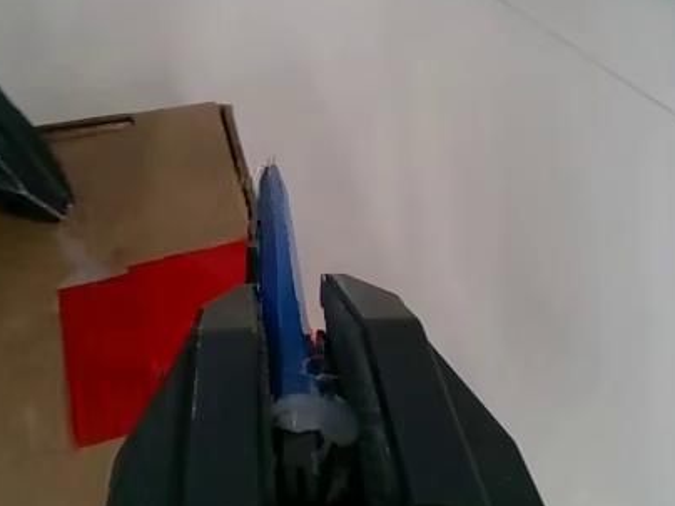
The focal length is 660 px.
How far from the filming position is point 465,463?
0.063 metres

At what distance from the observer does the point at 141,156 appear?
188mm

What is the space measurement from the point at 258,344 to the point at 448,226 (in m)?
0.211

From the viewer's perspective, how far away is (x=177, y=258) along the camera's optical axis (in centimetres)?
17.9

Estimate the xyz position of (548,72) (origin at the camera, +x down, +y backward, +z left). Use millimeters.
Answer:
(-87, -324, -100)

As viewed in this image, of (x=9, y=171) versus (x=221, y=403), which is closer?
(x=221, y=403)

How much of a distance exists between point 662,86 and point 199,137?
252 mm

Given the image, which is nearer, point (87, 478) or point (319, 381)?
point (319, 381)

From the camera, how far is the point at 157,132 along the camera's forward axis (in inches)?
7.56

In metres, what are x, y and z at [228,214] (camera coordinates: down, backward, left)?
(-0.011, -0.188, 0.032)

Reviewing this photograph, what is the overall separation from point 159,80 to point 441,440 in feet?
0.782

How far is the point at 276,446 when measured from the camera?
6.7cm

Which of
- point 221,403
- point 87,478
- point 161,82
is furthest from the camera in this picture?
point 161,82

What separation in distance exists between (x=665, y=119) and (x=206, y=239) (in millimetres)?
252

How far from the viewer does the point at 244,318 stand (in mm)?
78

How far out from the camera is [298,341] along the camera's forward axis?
7.9 cm

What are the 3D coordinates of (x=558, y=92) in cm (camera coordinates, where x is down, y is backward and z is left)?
(-7.6, -32.0, -10.4)

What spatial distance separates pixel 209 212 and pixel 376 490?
0.135 metres

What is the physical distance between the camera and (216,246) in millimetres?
184

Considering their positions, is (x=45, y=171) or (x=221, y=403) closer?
(x=221, y=403)

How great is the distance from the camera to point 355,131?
282 millimetres

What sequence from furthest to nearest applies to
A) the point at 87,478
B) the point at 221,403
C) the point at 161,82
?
the point at 161,82 > the point at 87,478 > the point at 221,403
